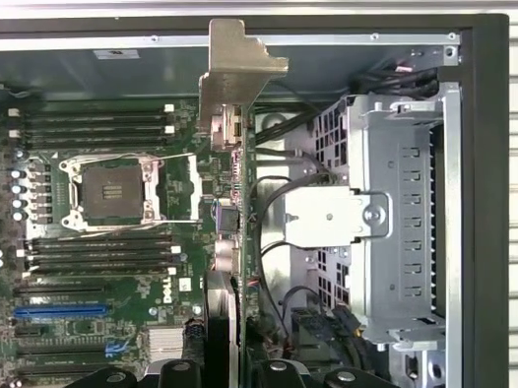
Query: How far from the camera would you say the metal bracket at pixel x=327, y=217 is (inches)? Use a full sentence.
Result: Seen from the camera, the metal bracket at pixel x=327, y=217 lies at a depth of 12.2 inches.
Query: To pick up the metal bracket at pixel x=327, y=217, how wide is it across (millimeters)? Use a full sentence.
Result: The width of the metal bracket at pixel x=327, y=217 is 48 millimeters.
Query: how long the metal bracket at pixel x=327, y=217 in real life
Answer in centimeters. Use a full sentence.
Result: At its longest, the metal bracket at pixel x=327, y=217 measures roughly 8.3 centimeters.
